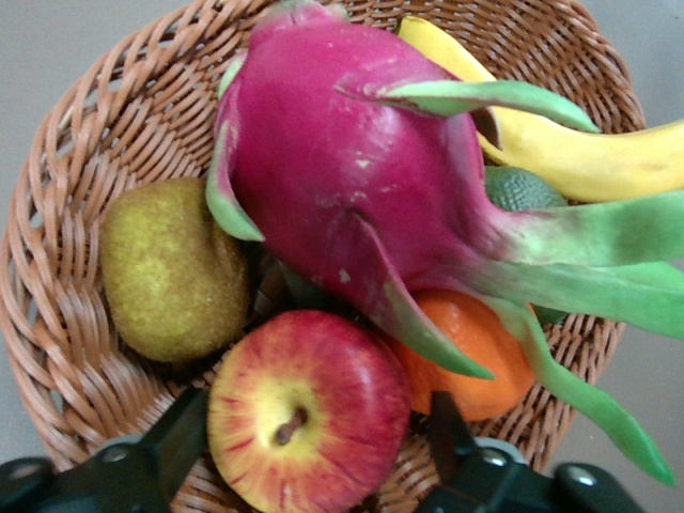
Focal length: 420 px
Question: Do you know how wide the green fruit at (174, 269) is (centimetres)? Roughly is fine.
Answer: 5 centimetres

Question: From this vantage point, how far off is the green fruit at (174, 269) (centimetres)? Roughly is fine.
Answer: 14 centimetres

